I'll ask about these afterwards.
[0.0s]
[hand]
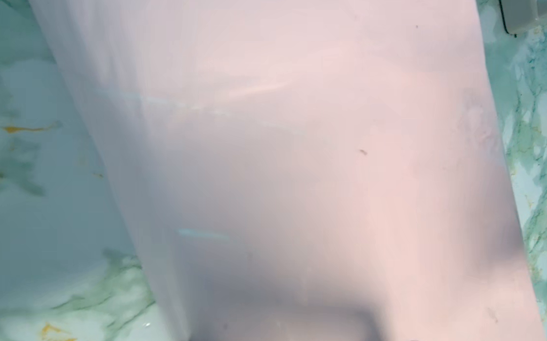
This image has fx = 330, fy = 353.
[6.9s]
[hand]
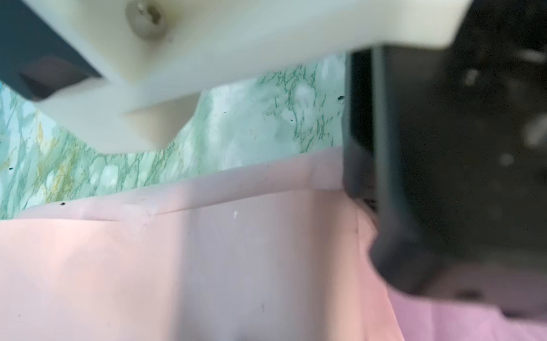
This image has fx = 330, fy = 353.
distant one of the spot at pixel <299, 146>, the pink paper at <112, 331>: spot at pixel <299, 146>
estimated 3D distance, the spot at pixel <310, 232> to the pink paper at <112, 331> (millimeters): 85
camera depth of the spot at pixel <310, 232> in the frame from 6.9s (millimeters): 88
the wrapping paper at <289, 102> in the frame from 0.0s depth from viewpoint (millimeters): 84
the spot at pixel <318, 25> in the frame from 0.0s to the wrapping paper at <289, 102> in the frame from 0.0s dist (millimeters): 22
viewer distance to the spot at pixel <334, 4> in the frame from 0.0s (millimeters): 91
